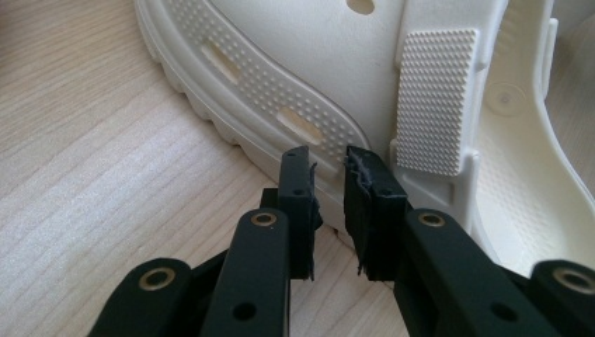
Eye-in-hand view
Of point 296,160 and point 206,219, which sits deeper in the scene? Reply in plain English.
Point 206,219.

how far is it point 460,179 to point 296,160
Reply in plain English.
It comes to 48 mm.

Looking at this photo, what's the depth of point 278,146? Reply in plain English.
114 mm.

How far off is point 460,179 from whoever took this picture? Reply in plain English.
Somewhere near 89 mm.

